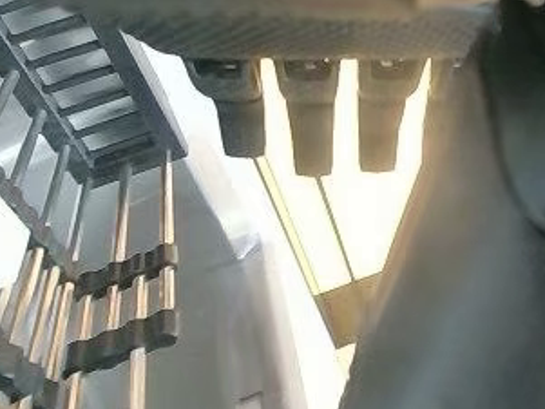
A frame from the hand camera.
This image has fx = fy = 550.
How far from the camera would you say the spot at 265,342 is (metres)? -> About 0.490 m.
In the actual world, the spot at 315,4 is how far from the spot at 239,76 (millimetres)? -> Somewhere around 42 mm.
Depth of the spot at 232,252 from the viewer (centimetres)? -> Estimated at 57.0 cm.
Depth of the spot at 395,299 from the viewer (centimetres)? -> Close to 6.4 cm.
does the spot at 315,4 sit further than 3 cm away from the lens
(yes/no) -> yes
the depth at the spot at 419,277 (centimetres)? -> Its depth is about 6.1 cm.
